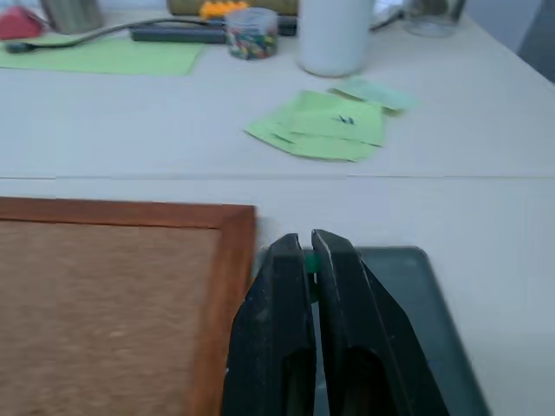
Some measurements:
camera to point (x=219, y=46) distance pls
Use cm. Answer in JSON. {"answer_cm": 42.8}
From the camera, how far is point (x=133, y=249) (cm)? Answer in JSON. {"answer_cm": 18.6}
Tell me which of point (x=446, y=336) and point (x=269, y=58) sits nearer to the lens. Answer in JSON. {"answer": "point (x=446, y=336)"}
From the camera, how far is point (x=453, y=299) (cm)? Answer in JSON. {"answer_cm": 18.0}
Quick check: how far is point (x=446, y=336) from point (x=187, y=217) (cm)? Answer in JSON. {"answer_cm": 14.8}
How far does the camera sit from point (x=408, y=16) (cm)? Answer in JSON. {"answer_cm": 46.4}
